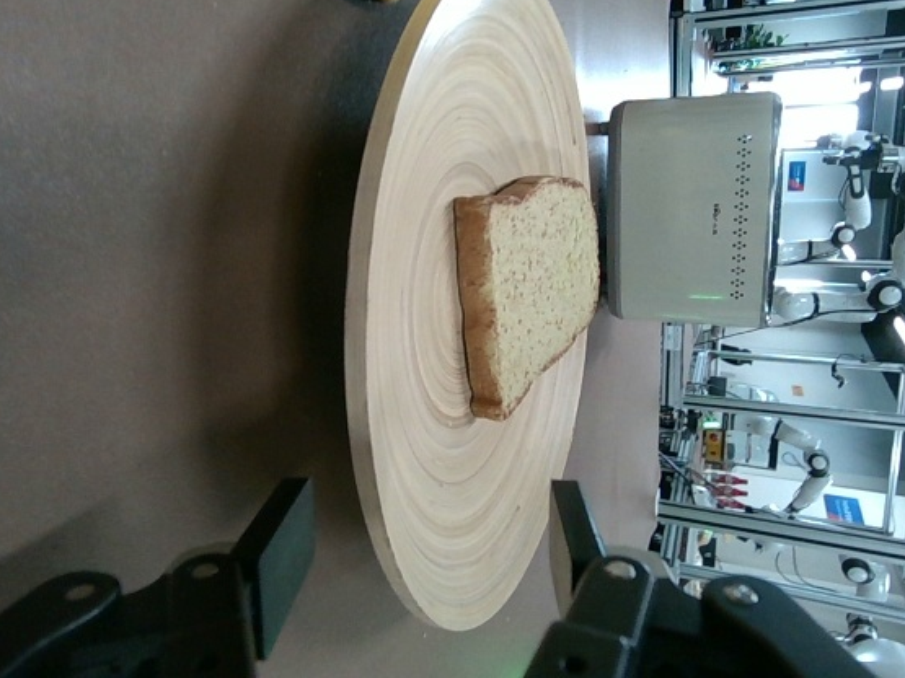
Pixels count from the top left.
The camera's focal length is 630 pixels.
the round pale plate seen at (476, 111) ahead of fingertips along the gripper's pointing direction (millimeters): 154
wrist image vertical delta from the tool axis to the round pale plate (millimeters): up 137
sideways alignment to the round pale plate (millimeters): right 13
